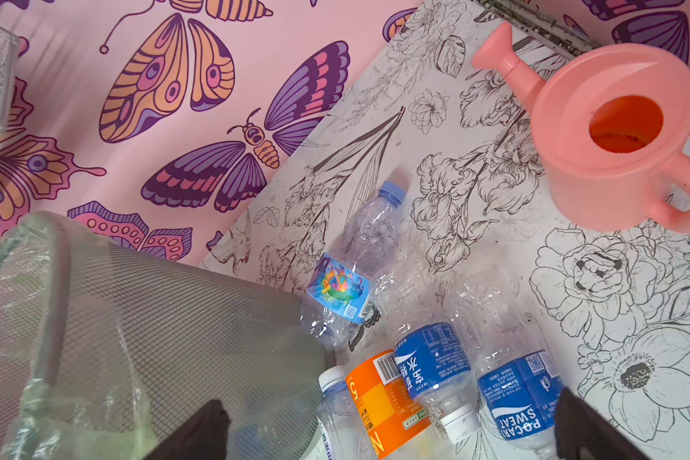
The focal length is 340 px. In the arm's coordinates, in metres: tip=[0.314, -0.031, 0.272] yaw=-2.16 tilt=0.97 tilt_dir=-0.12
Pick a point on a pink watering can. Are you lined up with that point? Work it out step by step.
Pink watering can: at (615, 111)
Spot straight below the gripper: (540, 388)
Error right in the picture ≈ 0.082 m
Error up in the picture ≈ 0.168 m
Picture right, in the arm's axes = (cos(yaw), sin(yaw)) = (cos(-2.16), sin(-2.16)) = (-0.556, -0.831)
Picture up, in the arm's axes = (-sin(yaw), cos(yaw)) = (0.831, -0.556)
Move = error right · picture right + error up · picture up = 0.082 · (-0.556, -0.831) + 0.168 · (0.831, -0.556) = (0.094, -0.162) m
Target = tip + move = (0.314, -0.031) + (0.094, -0.162) = (0.408, -0.193) m
Length of the move = √(0.094² + (-0.162)²) = 0.187 m
Lined up (within 0.02 m)? 0.187 ≥ 0.02, so no
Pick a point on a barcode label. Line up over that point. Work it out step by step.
Barcode label: at (384, 362)
Spot straight below the gripper: (540, 388)
Error right in the picture ≈ -0.145 m
Error up in the picture ≈ 0.017 m
Picture right, in the arm's axes = (cos(yaw), sin(yaw)) = (cos(-2.16), sin(-2.16)) = (-0.556, -0.831)
Picture up, in the arm's axes = (-sin(yaw), cos(yaw)) = (0.831, -0.556)
Move = error right · picture right + error up · picture up = -0.145 · (-0.556, -0.831) + 0.017 · (0.831, -0.556) = (0.095, 0.111) m
Target = tip + move = (0.314, -0.031) + (0.095, 0.111) = (0.409, 0.080) m
Length of the move = √(0.095² + 0.111²) = 0.146 m
Lined up before the move (within 0.02 m)? 0.146 ≥ 0.02, so no
